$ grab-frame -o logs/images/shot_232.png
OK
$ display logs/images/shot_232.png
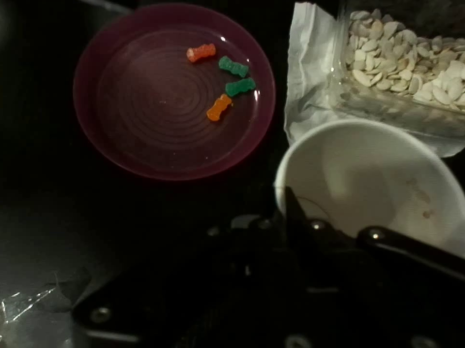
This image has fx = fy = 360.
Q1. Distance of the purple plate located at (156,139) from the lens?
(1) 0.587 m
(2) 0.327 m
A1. (2)

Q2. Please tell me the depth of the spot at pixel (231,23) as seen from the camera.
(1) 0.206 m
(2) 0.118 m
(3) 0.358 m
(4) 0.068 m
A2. (3)

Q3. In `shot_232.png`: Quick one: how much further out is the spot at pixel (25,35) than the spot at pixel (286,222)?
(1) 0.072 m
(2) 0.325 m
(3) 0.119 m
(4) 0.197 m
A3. (4)

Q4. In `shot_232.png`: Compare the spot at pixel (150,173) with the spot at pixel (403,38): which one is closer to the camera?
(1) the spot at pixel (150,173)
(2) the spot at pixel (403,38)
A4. (1)

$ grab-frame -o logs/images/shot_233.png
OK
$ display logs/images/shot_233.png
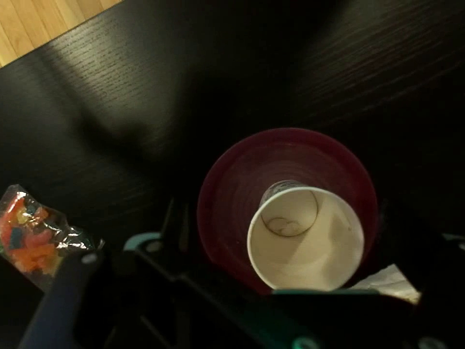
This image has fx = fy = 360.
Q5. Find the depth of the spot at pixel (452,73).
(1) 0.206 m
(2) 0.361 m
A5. (2)

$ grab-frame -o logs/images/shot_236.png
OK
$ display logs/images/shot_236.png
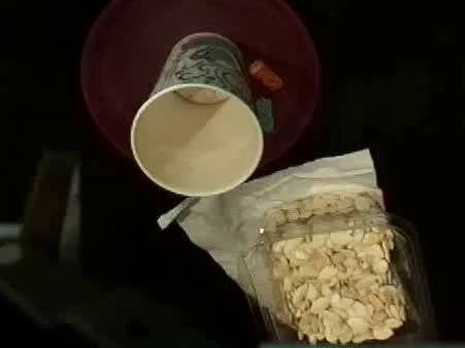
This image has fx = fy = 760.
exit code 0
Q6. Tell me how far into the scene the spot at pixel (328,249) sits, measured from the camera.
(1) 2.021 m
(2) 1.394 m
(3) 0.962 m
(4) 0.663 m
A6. (4)

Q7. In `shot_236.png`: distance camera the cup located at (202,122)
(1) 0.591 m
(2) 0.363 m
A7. (1)

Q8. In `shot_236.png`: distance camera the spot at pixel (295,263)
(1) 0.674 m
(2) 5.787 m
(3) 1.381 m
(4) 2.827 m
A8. (1)

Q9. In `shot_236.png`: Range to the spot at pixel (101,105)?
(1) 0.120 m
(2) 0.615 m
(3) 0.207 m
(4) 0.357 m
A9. (2)

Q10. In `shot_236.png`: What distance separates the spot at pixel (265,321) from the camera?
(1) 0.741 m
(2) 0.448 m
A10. (1)

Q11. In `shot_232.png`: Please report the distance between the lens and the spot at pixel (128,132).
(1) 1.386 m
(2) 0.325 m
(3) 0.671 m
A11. (2)

